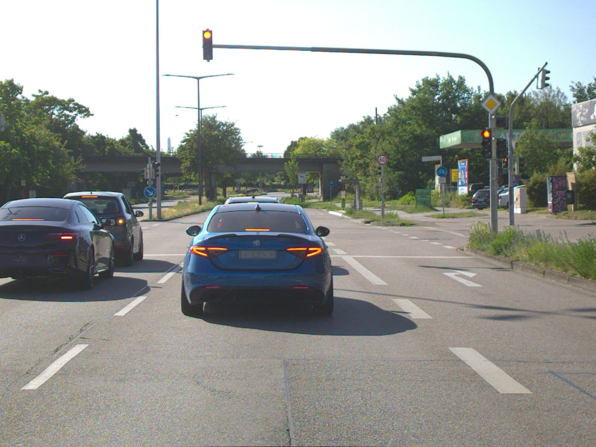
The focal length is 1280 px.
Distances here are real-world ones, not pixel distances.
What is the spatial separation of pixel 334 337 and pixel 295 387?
360 centimetres

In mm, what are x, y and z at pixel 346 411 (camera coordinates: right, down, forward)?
(345, 1320, 9047)

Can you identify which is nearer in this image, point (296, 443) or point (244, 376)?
point (296, 443)

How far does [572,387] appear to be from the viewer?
34.4 ft

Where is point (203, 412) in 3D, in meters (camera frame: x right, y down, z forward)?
(-0.67, 1.33, 9.07)

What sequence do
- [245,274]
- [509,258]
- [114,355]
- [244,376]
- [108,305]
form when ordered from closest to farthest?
[244,376] < [114,355] < [245,274] < [108,305] < [509,258]

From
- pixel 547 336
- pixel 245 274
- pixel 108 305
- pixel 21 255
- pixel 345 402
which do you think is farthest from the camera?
pixel 21 255

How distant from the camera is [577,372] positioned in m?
11.4

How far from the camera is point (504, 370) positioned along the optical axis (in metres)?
11.4

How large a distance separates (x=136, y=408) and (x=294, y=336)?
16.4 ft

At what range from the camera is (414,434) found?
27.2 ft

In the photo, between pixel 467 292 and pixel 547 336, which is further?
pixel 467 292

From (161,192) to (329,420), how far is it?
206 feet

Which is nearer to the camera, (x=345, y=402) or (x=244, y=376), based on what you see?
(x=345, y=402)

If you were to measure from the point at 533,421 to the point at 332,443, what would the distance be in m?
1.67

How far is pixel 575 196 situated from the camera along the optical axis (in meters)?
66.4

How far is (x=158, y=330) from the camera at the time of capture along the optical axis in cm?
1433

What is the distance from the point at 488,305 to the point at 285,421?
9.79 m

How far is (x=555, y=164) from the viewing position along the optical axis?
79.8 meters

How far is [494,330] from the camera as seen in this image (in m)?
14.8

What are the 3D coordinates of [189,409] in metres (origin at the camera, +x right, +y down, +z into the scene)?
(-0.77, 1.31, 9.04)

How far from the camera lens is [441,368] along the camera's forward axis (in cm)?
1140

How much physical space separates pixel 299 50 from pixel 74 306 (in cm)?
1934
